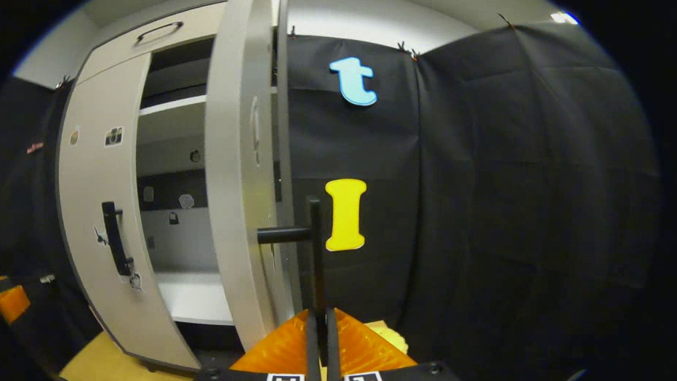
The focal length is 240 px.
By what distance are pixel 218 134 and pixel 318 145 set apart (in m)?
0.787

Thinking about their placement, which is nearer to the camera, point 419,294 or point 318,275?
point 318,275

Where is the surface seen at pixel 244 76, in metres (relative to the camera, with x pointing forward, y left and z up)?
(0.090, 0.042, 0.061)

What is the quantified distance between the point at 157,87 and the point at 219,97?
0.695m

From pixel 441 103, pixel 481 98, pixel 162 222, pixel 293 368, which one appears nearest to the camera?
pixel 293 368

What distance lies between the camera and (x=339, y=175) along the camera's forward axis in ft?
2.864

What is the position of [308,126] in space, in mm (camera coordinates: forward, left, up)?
(841, 108, 273)

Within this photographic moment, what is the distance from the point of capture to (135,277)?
10.74 inches

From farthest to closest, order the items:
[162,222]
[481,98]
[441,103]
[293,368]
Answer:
[441,103] > [481,98] > [162,222] > [293,368]

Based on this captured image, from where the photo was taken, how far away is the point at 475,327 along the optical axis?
0.659 metres

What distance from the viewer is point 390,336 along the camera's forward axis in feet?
1.860

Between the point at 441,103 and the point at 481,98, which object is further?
the point at 441,103

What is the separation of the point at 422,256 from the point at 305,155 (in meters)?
0.695

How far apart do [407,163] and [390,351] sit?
950 mm

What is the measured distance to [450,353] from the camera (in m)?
0.717

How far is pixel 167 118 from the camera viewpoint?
14.57 inches

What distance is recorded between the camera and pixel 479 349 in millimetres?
599

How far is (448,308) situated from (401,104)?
1.034 metres

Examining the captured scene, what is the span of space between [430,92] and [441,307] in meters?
1.081

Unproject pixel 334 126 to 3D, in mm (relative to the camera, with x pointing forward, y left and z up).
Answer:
(874, 10, 280)

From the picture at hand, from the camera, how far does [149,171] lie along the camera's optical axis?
528 mm

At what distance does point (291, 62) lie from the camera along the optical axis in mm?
830
